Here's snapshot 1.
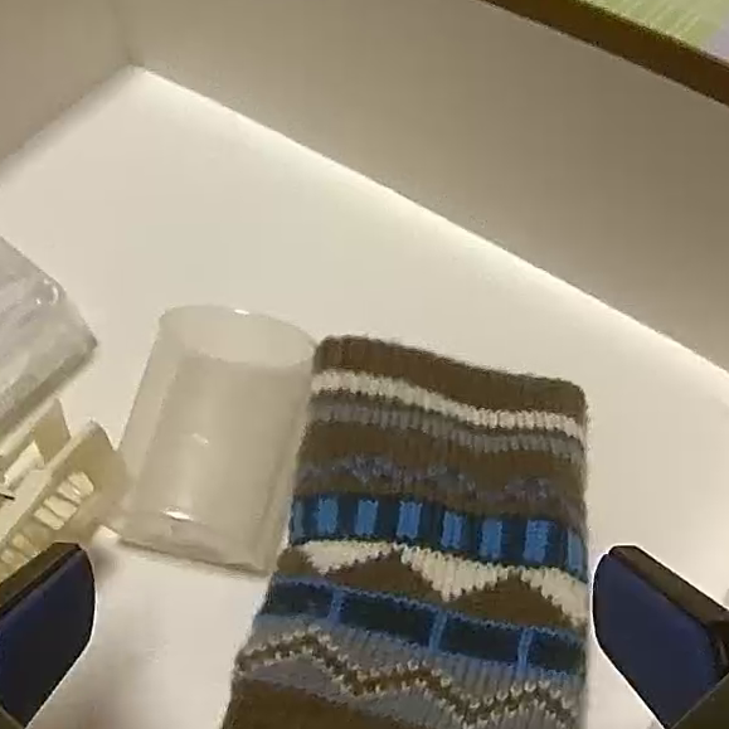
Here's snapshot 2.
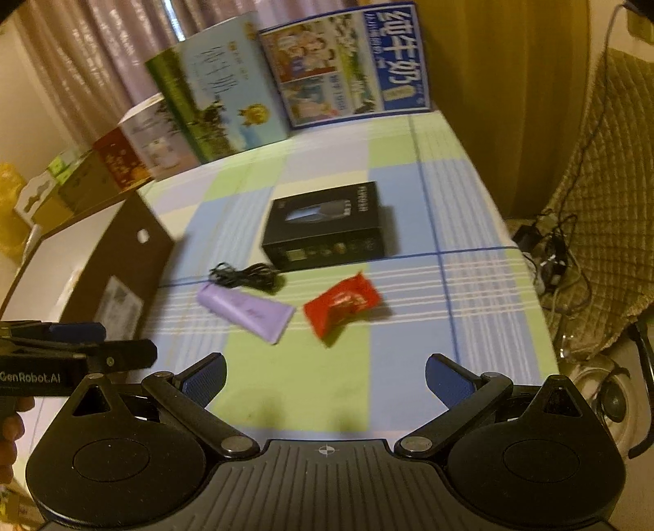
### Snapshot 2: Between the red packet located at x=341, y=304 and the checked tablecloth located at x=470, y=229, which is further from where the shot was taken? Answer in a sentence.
Of the checked tablecloth located at x=470, y=229 and the red packet located at x=341, y=304, the more remote from the camera is the checked tablecloth.

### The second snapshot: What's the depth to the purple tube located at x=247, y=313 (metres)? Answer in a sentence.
The distance between the lens and the purple tube located at x=247, y=313 is 0.302 m.

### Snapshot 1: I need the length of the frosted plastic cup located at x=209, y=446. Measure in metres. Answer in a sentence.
The real-world length of the frosted plastic cup located at x=209, y=446 comes to approximately 0.080 m.

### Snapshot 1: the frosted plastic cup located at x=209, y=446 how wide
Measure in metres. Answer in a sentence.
A grasp on the frosted plastic cup located at x=209, y=446 requires a jaw opening of about 0.054 m.

